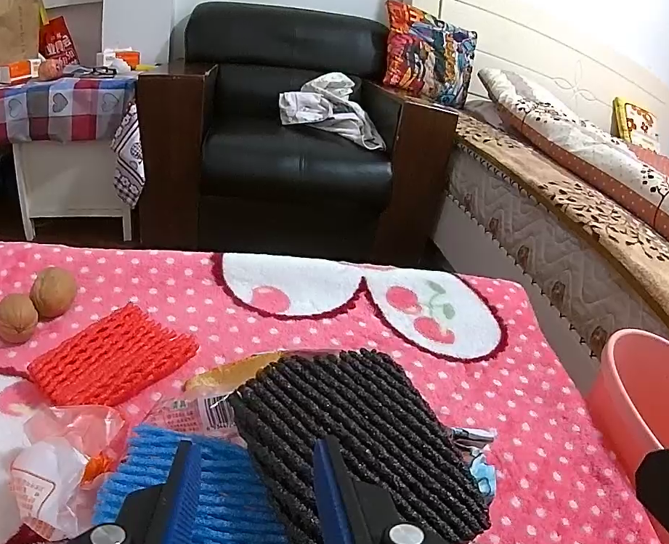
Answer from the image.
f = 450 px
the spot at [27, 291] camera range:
27.8 cm
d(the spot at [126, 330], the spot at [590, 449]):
32.3 cm
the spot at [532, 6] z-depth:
162.5 cm
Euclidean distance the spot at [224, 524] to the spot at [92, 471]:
6.3 cm
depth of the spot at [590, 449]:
26.0 cm
